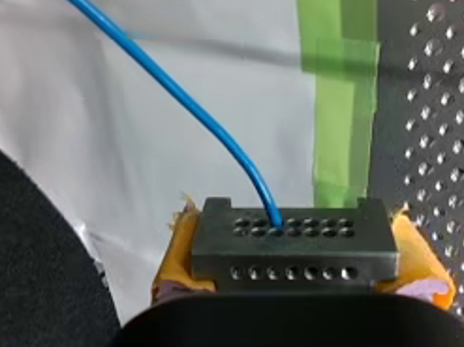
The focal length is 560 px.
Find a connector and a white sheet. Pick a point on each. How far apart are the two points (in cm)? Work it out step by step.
Connector: pixel (293, 237), depth ≈ 11.8 cm
White sheet: pixel (166, 173), depth ≈ 49.4 cm
Offset across the image ≈ 10.5 cm
Depth offset = 49.4 - 11.8 = 37.6 cm
Total distance = sqrt(offset across the image^2 + depth offset^2) = sqrt(10.5^2 + 37.6^2) = 39.0 cm
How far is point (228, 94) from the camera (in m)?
0.408
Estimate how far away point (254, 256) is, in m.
0.113
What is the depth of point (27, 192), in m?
0.601
